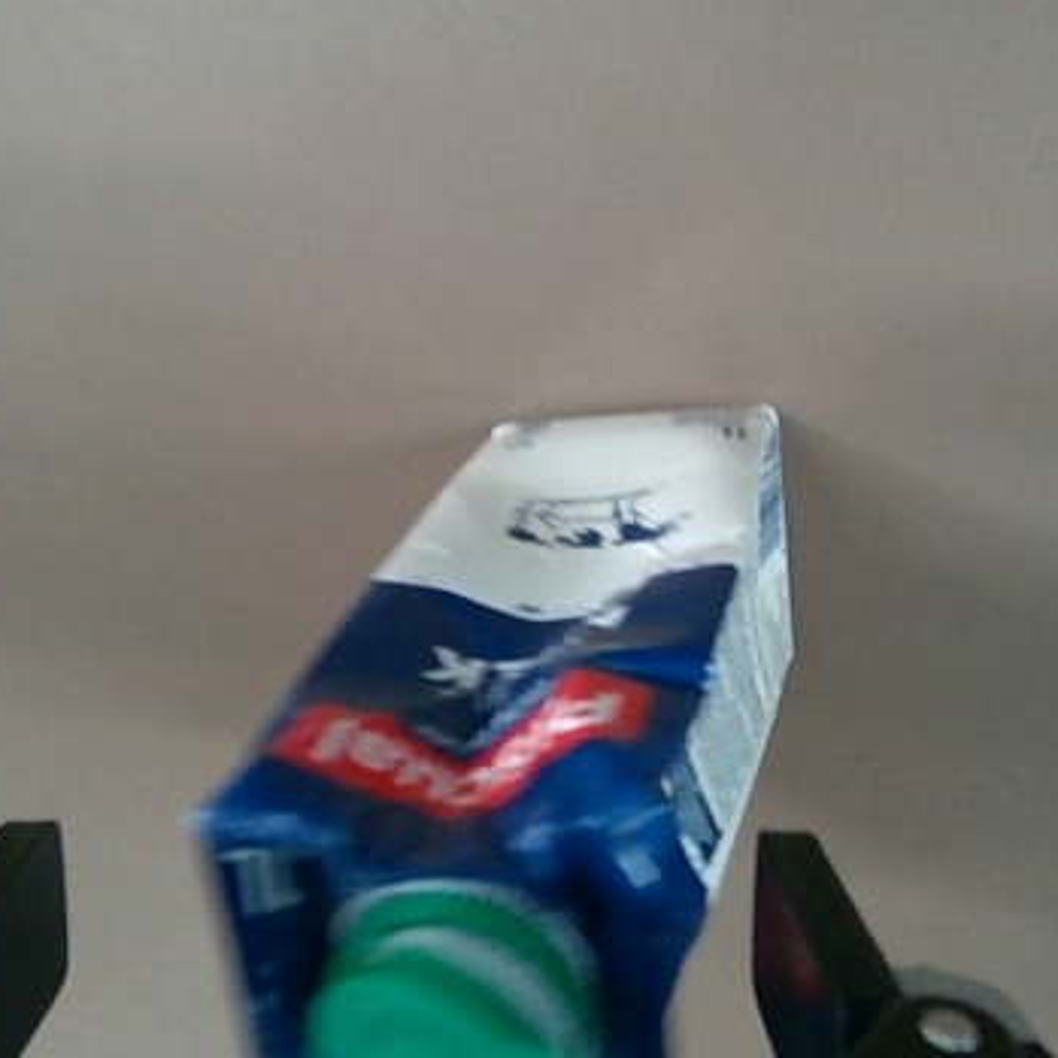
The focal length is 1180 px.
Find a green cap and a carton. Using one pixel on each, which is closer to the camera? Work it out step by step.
Green cap: at (447, 1038), depth ~ 12.1 cm
Carton: at (553, 668), depth ~ 17.4 cm
Depths: 12.1 < 17.4
Closer to the camera: green cap
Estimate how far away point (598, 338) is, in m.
0.304
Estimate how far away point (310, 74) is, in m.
0.304
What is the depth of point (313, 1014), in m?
0.129
